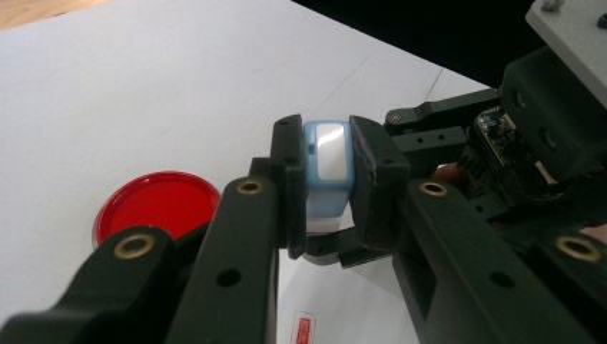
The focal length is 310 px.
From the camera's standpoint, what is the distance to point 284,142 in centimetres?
9.7

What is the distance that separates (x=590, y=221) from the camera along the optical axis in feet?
0.394

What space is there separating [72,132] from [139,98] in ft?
0.203

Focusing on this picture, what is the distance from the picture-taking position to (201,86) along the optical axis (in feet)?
1.004

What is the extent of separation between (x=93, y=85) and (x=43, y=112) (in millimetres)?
47

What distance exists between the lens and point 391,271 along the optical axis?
220mm

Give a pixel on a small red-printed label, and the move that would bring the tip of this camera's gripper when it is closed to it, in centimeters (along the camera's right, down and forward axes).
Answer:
(305, 330), offset (-0.4, 9.9, 7.7)

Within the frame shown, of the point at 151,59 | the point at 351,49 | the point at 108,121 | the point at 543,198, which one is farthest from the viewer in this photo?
the point at 351,49

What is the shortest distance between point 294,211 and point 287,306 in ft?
0.413

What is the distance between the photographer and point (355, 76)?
14.72 inches

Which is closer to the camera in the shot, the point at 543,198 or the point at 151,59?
the point at 543,198

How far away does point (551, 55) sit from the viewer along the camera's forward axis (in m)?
0.106

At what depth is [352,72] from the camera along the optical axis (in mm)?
379

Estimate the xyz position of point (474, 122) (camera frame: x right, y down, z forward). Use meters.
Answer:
(0.080, -0.023, 0.144)

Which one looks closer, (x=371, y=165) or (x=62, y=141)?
(x=371, y=165)

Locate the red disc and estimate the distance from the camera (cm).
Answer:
(156, 204), 20.3 cm

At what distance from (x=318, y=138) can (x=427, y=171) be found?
0.086 m

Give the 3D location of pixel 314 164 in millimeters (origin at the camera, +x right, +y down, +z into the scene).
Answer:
(3, -3, 103)

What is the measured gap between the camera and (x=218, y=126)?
276 millimetres
